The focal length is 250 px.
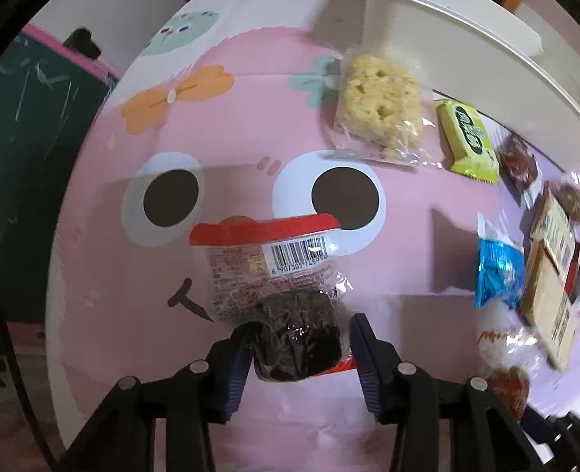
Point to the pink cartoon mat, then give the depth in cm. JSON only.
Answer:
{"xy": [240, 123], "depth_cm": 16.4}

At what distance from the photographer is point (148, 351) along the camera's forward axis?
0.13 metres

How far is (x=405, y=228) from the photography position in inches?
5.55

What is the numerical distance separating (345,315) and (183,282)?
95mm

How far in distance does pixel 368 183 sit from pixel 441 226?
0.06m

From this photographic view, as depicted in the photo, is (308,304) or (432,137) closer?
(308,304)

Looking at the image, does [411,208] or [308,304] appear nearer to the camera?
[308,304]

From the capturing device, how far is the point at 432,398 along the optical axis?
2.06 inches

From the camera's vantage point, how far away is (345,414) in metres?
0.11

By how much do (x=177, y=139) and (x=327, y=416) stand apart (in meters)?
0.21

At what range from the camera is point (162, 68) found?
0.19 m

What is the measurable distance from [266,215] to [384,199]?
7.2 centimetres

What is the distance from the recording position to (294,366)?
0.09 m

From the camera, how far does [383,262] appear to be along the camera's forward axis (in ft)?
0.45

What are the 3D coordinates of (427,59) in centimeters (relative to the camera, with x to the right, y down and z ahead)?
(10.6, -14.4, 14.0)

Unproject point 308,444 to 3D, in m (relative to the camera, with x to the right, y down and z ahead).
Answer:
(0.010, 0.121, 0.109)

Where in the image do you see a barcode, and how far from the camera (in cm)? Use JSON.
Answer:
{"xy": [298, 254], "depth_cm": 12.6}

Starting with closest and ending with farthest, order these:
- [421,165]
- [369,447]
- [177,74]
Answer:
1. [369,447]
2. [421,165]
3. [177,74]

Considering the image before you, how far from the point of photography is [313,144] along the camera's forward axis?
6.18 inches
